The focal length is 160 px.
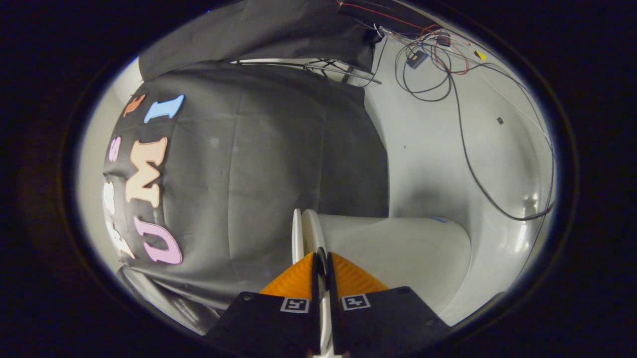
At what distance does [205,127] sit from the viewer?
1.482 feet

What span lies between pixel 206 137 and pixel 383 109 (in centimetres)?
68.9

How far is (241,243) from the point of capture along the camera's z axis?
464 mm

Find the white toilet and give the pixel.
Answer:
[398, 248]

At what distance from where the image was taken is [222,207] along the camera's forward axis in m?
0.46

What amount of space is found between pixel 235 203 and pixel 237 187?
59 millimetres

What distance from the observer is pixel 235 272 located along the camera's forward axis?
457 millimetres

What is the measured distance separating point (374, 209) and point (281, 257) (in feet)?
1.23

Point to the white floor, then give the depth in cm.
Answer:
(438, 149), 31.1 cm

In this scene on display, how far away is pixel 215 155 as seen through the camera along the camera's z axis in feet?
1.50

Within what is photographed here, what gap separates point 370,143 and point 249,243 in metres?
0.58

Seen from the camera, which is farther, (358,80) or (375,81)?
(358,80)

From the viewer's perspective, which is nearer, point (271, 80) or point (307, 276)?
point (307, 276)

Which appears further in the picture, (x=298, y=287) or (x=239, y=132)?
(x=239, y=132)

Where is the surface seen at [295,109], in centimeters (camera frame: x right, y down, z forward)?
(-9.8, -29.4, 50.5)

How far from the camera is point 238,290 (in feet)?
1.49

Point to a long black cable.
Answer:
(465, 149)

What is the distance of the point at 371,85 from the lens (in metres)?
0.60

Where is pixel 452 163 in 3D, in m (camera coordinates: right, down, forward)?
(0.290, -0.049, 0.268)

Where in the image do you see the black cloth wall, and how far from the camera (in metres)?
(259, 174), 0.477 metres

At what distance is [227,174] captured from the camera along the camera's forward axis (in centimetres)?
46.3
